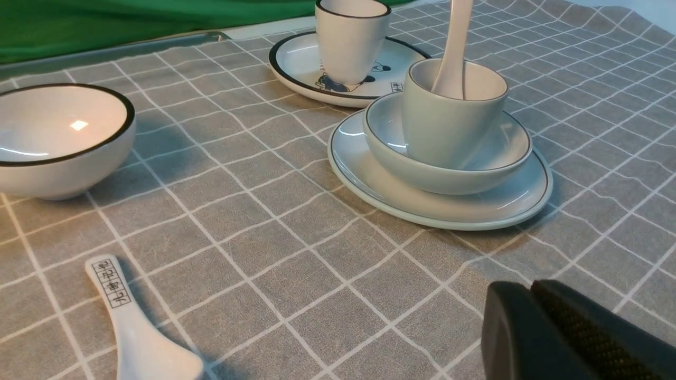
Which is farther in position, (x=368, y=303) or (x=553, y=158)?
(x=553, y=158)

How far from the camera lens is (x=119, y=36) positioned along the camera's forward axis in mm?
555

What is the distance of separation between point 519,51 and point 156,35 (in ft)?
1.575

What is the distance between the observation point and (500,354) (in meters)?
0.104

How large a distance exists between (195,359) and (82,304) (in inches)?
3.25

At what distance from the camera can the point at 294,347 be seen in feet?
0.856

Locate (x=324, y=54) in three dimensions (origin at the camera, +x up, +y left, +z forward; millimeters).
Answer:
(148, 16, 498)

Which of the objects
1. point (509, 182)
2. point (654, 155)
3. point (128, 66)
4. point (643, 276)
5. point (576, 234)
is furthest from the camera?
point (128, 66)

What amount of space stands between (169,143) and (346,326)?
233 mm

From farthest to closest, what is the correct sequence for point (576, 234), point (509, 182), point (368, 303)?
point (509, 182), point (576, 234), point (368, 303)

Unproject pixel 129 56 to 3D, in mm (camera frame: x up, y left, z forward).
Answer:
(155, 234, 535)

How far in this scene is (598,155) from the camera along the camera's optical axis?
1.500 feet

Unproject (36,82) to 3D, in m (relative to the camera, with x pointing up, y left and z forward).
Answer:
(0.111, 0.299, 0.471)

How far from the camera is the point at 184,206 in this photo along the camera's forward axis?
34.5 centimetres

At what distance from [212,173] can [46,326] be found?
0.160m

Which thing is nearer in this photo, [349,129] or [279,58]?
[349,129]

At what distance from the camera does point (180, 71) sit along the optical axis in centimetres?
51.8

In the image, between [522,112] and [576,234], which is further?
[522,112]

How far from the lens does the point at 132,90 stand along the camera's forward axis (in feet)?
1.555

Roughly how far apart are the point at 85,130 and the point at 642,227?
0.434m

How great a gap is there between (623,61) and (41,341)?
0.741m

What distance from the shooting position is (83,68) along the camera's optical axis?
0.502 meters

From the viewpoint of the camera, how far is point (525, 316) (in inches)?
3.86
